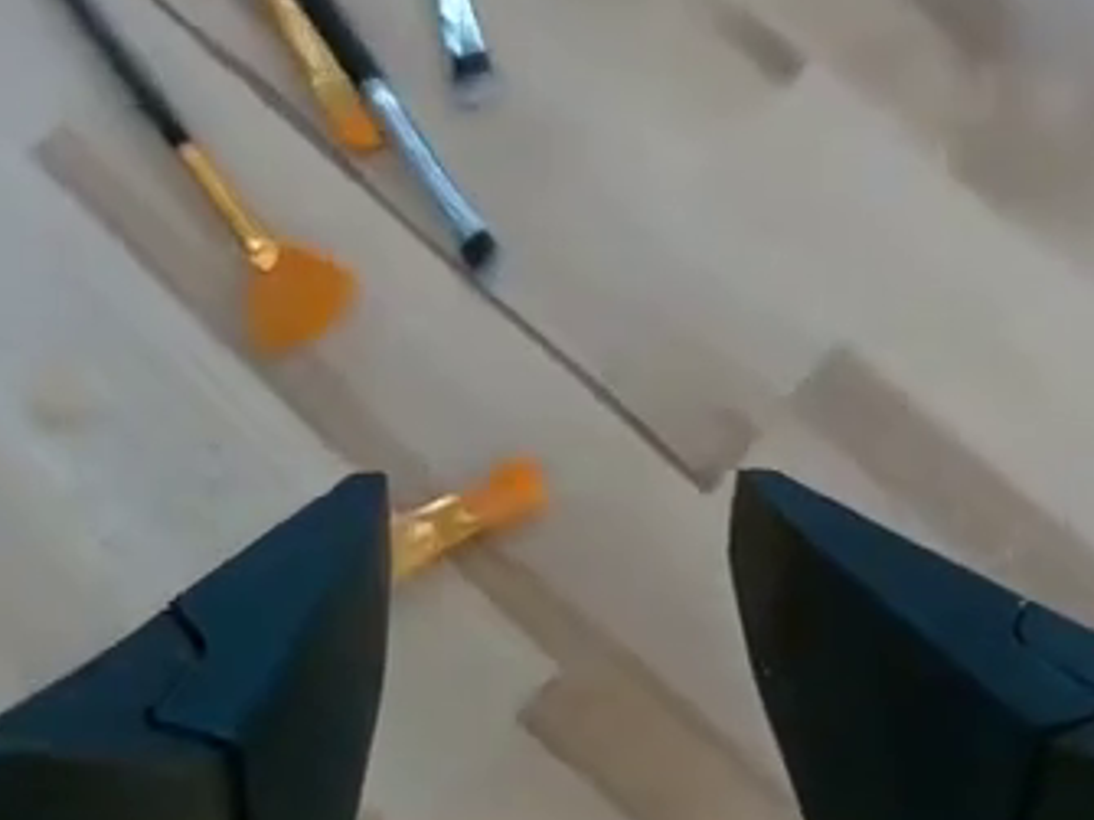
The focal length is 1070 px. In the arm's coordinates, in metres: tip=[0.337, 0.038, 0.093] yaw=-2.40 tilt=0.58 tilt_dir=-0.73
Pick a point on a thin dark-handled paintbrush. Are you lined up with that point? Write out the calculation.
Thin dark-handled paintbrush: pixel (465, 44)
Spot straight below the gripper: (572, 554)
Gap right in the picture ≈ -0.022 m
Gap up in the picture ≈ 0.107 m
Picture right, in the arm's axes = (cos(yaw), sin(yaw)) = (cos(-2.40), sin(-2.40)) = (-0.737, -0.675)
Picture up, in the arm's axes = (-sin(yaw), cos(yaw)) = (0.675, -0.737)
Move = gap right × picture right + gap up × picture up = -0.022 × (-0.737, -0.675) + 0.107 × (0.675, -0.737) = (0.088, -0.064) m
Goal = tip + move = (0.337, 0.038) + (0.088, -0.064) = (0.425, -0.026) m
Distance to move = √(0.088² + (-0.064)²) = 0.109 m
Lined up (within 0.02 m)? 0.109 ≥ 0.02, so no
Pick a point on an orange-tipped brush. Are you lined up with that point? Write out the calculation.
Orange-tipped brush: pixel (429, 530)
Spot straight below the gripper: (572, 554)
Gap right in the picture ≈ -0.029 m
Gap up in the picture ≈ 0.004 m
Picture right, in the arm's axes = (cos(yaw), sin(yaw)) = (cos(-2.40), sin(-2.40)) = (-0.737, -0.675)
Picture up, in the arm's axes = (-sin(yaw), cos(yaw)) = (0.675, -0.737)
Move = gap right × picture right + gap up × picture up = -0.029 × (-0.737, -0.675) + 0.004 × (0.675, -0.737) = (0.024, 0.017) m
Goal = tip + move = (0.337, 0.038) + (0.024, 0.017) = (0.361, 0.055) m
Distance to move = √(0.024² + 0.017²) = 0.029 m
Lined up (within 0.02 m)? 0.029 ≥ 0.02, so no
